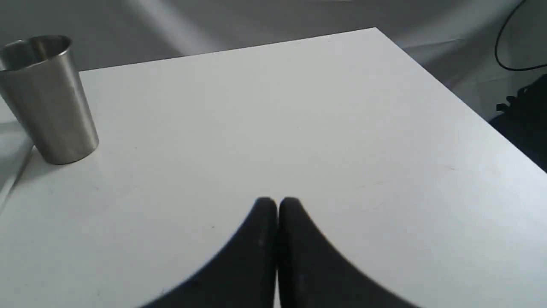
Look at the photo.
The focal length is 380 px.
From where the picture was taken, the cup seen at (49, 101) is about 39cm away.
Depth comparison of the spot at pixel (321, 73) and the spot at pixel (261, 173): the farther is the spot at pixel (321, 73).
Looking through the camera, the spot at pixel (332, 92) is about 54cm away.
